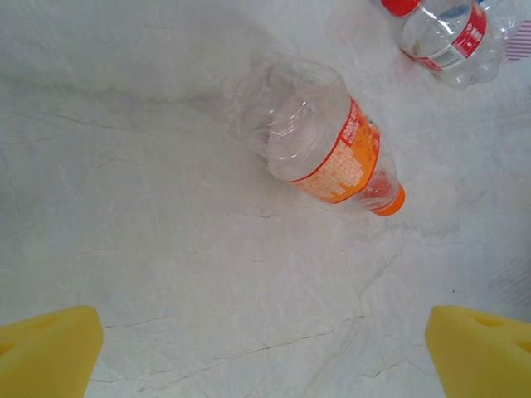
Compared with the orange cap at (392,207), which side edge of the frame is the bottle at (299,118) farther from, right or left?
a: left b: right
Answer: b
Going by the picture, should the orange cap at (392,207) be shifted left or right to make it less off-centre?
a: left b: right
Answer: a
Scrolling through this picture from its lower end, which of the bottle at (299,118) or the orange cap at (392,207) do you come across first?
a: the bottle b: the orange cap
Answer: b
If both were identical tools, which would look larger to this wrist camera, the orange cap at (392,207) or the bottle at (299,118)?
a: the bottle b: the orange cap
Answer: a
